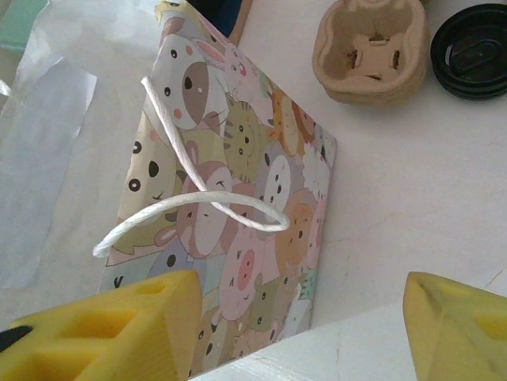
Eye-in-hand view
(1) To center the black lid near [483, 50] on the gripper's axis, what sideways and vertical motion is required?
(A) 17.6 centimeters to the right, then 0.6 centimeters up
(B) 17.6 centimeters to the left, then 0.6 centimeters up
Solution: A
